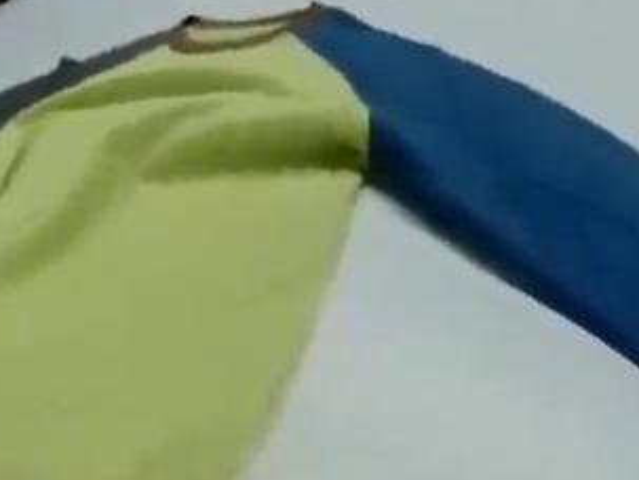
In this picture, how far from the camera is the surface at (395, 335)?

0.140 metres

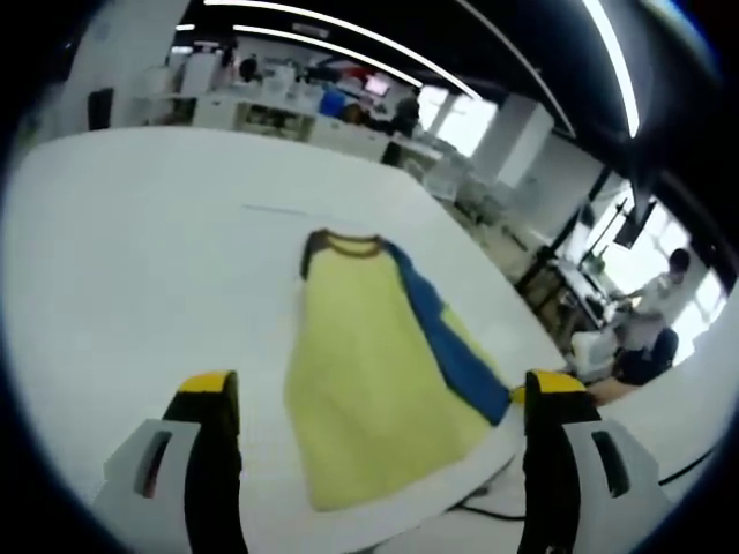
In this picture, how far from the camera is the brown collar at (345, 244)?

0.478 metres

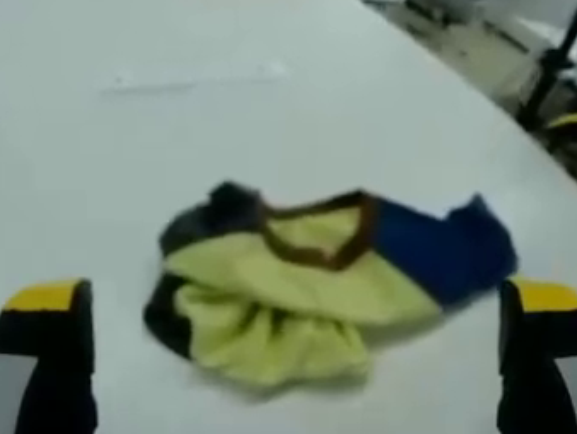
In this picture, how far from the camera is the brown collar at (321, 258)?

0.299 metres

